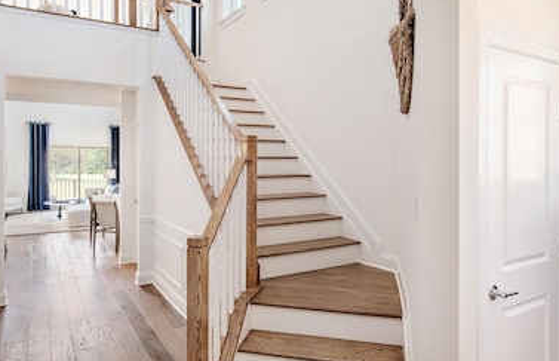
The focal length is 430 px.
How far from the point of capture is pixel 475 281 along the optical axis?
174 cm

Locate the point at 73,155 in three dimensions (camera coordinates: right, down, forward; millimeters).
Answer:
(-6251, -757, 12806)

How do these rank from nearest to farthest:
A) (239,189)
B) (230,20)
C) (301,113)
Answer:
(239,189)
(301,113)
(230,20)

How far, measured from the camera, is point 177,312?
158 inches

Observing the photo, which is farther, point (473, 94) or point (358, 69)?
point (358, 69)

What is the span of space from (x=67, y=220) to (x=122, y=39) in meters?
5.79

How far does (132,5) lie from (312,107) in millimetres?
2581

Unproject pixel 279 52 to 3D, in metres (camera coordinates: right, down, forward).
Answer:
(0.00, -1.38, 4.68)

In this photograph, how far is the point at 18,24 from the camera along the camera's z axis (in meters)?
4.31

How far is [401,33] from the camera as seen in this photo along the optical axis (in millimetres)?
2139

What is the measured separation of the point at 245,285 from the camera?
9.11 ft

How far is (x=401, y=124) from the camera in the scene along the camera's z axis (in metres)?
2.84

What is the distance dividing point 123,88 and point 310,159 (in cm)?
253

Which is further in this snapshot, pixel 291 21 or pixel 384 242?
pixel 291 21

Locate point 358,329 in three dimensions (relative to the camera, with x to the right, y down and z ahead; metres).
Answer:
(0.46, 0.87, 2.47)

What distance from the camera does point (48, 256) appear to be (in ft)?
21.5

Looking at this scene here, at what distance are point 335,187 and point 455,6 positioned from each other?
7.45ft

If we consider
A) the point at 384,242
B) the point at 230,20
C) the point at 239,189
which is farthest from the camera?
the point at 230,20

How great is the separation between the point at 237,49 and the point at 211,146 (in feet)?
8.73

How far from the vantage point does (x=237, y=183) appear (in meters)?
2.67

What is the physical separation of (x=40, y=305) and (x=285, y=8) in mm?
3969

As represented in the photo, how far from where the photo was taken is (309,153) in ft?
13.8

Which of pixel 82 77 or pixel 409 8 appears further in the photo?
pixel 82 77
